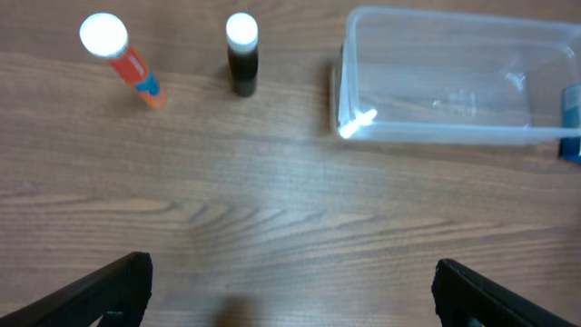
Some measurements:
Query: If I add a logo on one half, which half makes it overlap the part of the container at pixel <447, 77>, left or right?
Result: right
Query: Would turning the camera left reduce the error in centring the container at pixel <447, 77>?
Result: no
